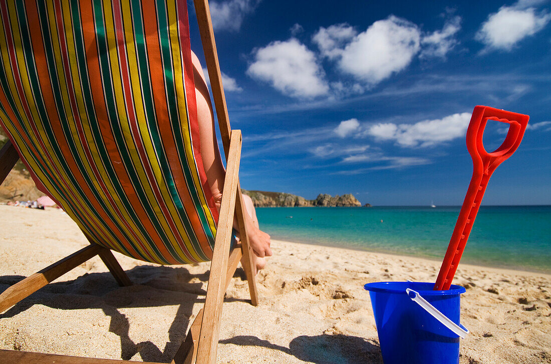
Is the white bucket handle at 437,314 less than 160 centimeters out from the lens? Yes.
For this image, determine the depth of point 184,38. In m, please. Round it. Approximately 0.55 meters.
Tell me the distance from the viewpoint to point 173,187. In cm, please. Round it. Approximately 70 centimeters.
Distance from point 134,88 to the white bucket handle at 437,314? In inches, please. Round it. Approximately 28 inches.
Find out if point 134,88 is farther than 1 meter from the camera No.
